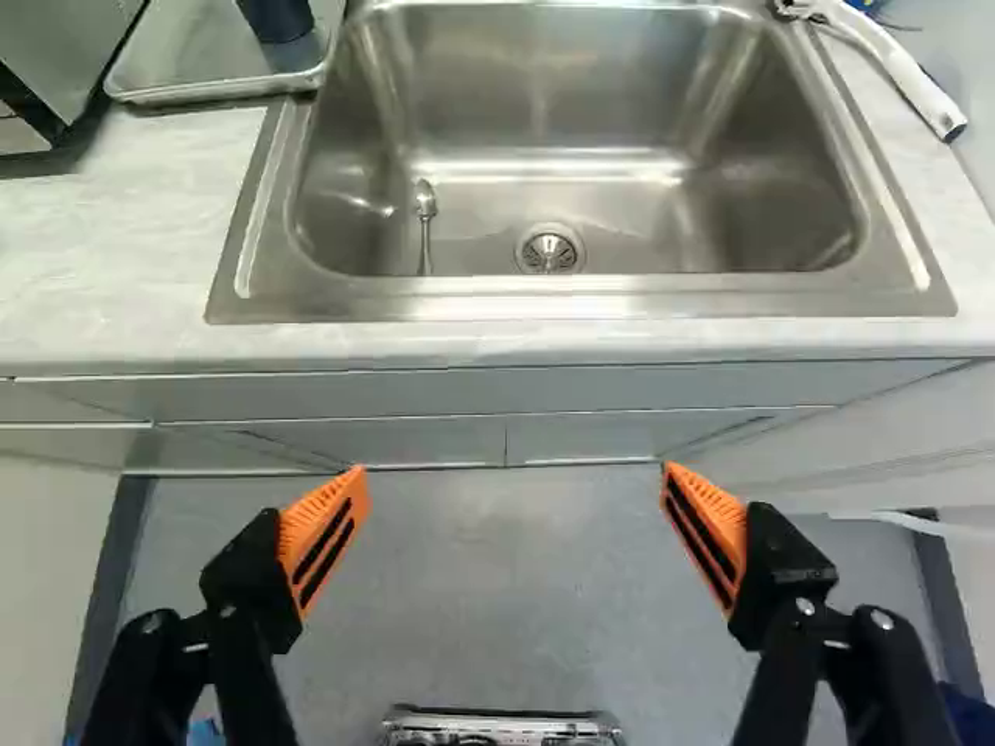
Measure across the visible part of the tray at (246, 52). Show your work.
True size: about 21.9 cm
Edge pixels: (120, 52), (327, 52)
Size in the image = 327 - 120 = 207 px
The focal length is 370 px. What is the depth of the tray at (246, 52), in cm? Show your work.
Distance from the camera = focal length * true size / size in the image = 370 * 21.9 / 207 = 39.1 cm
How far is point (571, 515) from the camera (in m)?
1.088
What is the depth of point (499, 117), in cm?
57.6
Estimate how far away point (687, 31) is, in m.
0.477
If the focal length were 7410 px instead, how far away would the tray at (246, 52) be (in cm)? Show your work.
Distance from the camera = focal length * true size / size in the image = 7410 * 21.9 / 207 = 784.0 cm
